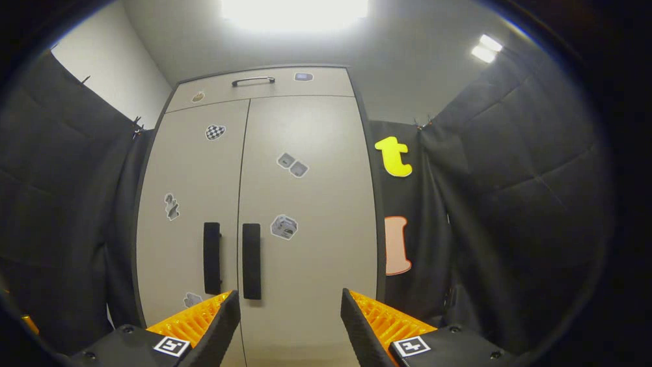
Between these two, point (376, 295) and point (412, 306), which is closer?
point (376, 295)

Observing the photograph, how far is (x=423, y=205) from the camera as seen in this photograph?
945 millimetres

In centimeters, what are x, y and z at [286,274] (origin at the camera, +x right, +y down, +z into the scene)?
(-6.3, 17.5, 31.5)

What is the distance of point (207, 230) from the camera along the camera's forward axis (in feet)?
0.96

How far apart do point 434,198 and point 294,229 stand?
0.84m

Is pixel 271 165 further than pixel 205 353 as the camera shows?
Yes

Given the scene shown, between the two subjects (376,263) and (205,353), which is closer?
(205,353)

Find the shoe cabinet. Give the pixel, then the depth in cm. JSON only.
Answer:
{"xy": [258, 227], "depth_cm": 31.0}

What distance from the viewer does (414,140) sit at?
1.11 m

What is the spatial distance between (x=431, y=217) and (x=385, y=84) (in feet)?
5.16

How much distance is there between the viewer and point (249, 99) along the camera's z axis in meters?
0.44

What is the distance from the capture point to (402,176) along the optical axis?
40.91 inches

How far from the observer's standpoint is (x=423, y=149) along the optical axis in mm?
1064

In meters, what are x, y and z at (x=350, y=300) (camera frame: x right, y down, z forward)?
(0.021, 0.093, 0.126)

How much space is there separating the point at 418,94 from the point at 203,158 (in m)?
2.17

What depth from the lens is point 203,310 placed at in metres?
0.09

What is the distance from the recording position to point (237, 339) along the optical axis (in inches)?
10.03

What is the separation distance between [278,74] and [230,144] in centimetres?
27.3
